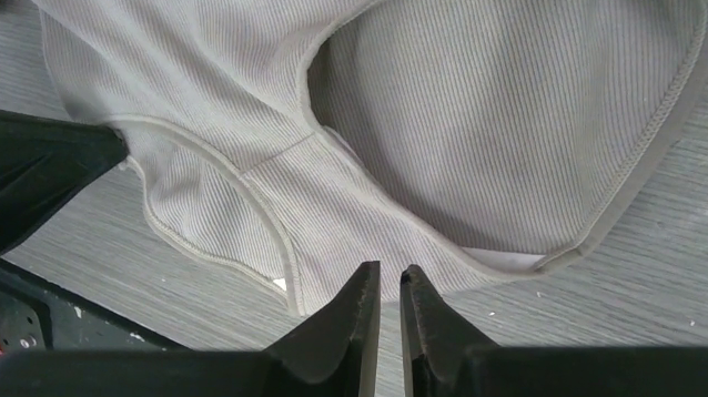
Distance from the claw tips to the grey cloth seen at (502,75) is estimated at eighty-three millimetres.
